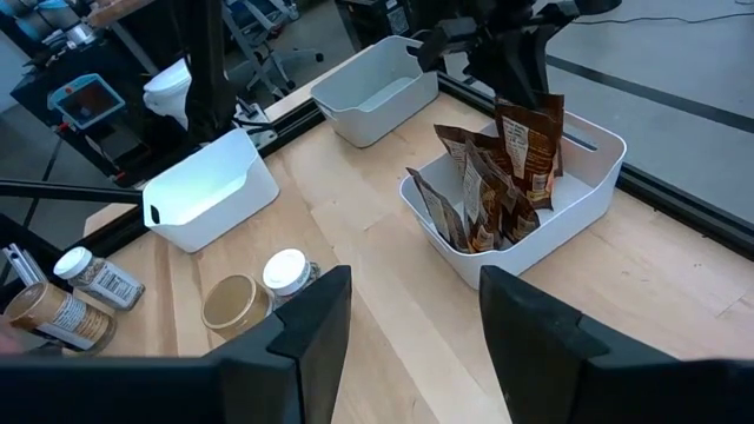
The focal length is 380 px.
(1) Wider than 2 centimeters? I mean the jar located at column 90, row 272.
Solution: yes
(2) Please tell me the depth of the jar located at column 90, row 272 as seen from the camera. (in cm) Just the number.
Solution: 51.3
